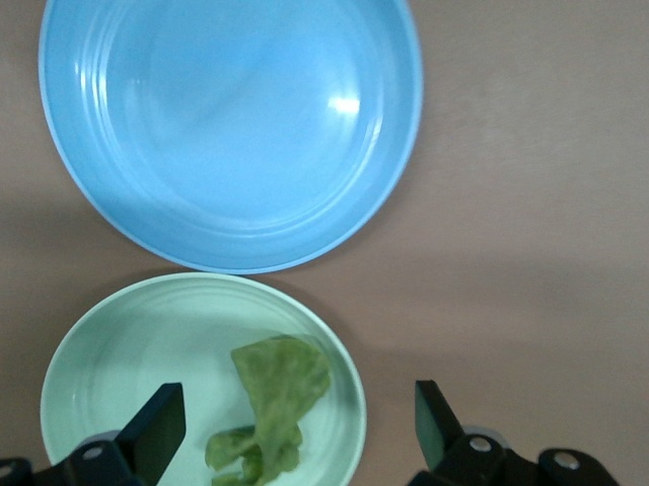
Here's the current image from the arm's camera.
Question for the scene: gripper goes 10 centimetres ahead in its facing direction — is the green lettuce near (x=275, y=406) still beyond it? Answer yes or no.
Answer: No
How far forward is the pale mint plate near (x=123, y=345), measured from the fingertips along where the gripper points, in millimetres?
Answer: About 76 millimetres
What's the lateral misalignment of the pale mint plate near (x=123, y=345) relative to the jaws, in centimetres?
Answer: 11.4 centimetres to the left
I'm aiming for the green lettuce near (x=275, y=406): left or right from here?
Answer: Left
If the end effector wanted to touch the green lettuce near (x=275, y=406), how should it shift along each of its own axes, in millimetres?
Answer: 21 millimetres to the left, 50 millimetres down, 74 millimetres forward
